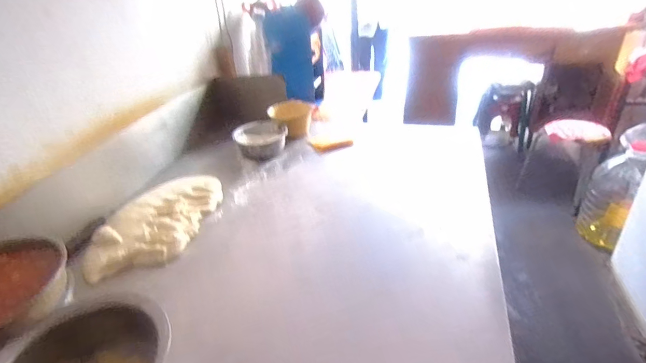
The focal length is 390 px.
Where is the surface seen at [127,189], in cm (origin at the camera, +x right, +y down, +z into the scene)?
(-60.9, 2.4, 117.3)

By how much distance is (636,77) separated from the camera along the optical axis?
7.130 feet

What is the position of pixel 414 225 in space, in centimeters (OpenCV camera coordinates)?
(21.7, 10.7, 94.4)

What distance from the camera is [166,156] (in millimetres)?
1334

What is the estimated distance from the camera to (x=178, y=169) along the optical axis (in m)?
1.262

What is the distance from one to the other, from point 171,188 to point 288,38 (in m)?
0.903

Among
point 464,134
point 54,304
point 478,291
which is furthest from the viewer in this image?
point 464,134

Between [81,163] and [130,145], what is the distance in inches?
7.61

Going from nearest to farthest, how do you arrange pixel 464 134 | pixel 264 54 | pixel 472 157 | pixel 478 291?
pixel 478 291 → pixel 472 157 → pixel 464 134 → pixel 264 54

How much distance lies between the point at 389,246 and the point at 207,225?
1.542ft

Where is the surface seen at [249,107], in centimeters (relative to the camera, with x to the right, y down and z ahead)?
(-31.1, -31.0, 162.6)

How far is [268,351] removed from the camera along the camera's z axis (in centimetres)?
71.9

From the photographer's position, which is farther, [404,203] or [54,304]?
[404,203]

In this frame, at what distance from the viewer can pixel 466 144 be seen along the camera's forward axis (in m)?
1.302

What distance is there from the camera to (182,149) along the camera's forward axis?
140.7 centimetres

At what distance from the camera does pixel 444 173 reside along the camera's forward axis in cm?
114.0

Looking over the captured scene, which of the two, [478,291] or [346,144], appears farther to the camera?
[346,144]

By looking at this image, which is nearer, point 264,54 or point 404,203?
point 404,203

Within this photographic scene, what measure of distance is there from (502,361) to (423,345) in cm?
12.1

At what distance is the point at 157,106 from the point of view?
129.5cm

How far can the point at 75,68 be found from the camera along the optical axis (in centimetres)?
101.0

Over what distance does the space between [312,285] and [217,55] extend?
1.116 m

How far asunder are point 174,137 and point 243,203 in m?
0.475
